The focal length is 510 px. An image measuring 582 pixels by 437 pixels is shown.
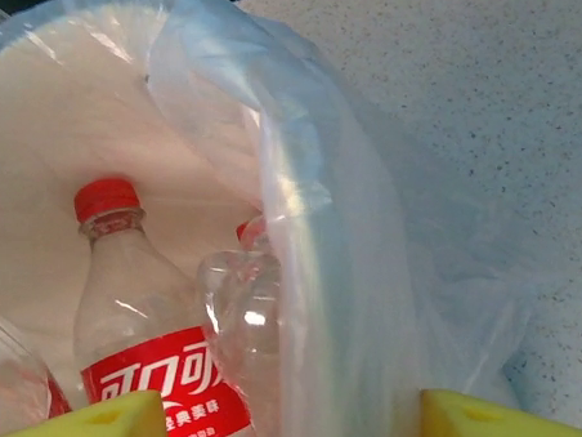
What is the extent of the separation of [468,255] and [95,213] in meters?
0.254

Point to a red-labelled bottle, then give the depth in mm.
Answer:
[144,352], 206 mm

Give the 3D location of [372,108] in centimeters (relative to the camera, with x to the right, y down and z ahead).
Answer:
(7.4, -9.9, 46.1)

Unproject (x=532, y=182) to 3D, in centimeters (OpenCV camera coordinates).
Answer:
(17.2, -2.6, 36.2)

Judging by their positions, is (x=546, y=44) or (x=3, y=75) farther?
(x=546, y=44)

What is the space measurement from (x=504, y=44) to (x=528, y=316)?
0.729 ft

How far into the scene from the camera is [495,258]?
1.164 feet

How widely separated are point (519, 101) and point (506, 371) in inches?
7.98

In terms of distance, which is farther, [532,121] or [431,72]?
[431,72]

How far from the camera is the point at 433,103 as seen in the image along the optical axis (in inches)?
16.90

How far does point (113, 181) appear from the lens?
23.4 cm

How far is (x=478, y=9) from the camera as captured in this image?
0.440 metres

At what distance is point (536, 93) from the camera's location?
1.260 ft

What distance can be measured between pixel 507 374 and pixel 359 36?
34.0 centimetres

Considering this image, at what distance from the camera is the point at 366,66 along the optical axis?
484 mm

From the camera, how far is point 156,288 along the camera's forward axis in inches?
8.74

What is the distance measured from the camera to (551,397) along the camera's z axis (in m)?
0.308

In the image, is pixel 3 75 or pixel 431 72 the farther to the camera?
pixel 431 72
